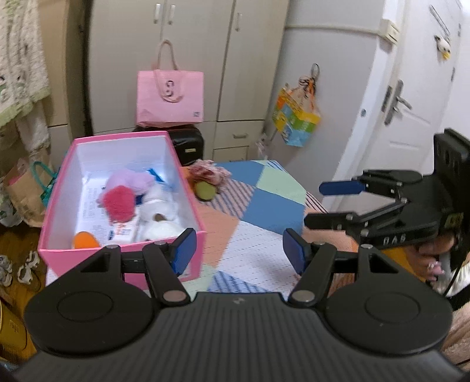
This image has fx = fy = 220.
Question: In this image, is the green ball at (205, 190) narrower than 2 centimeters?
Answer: Nope

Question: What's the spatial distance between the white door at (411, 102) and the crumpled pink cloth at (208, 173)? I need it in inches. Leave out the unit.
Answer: 42.3

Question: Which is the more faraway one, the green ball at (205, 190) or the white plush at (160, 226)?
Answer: green ball

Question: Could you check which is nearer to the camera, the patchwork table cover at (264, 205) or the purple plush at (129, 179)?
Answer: purple plush

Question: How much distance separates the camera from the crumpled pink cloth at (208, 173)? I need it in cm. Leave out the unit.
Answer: 41.3

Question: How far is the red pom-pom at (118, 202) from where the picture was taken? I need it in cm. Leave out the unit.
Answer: 31.9

